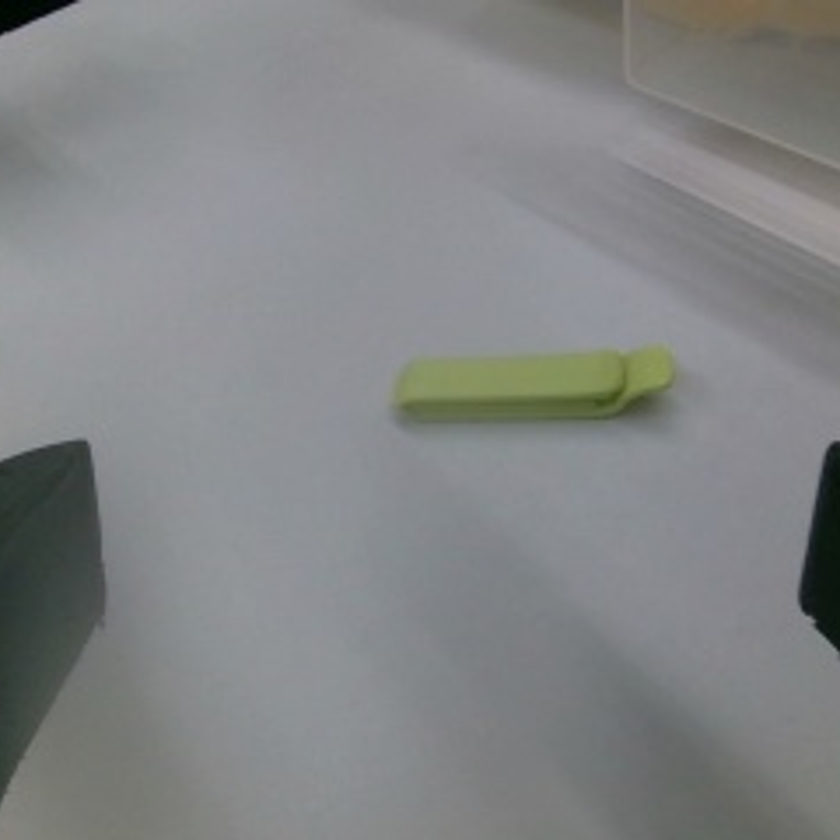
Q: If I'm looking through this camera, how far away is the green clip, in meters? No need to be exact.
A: 0.18 m.
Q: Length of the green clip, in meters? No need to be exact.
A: 0.07 m.
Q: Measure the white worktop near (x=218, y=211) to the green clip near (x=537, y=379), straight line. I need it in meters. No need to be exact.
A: 0.15 m.
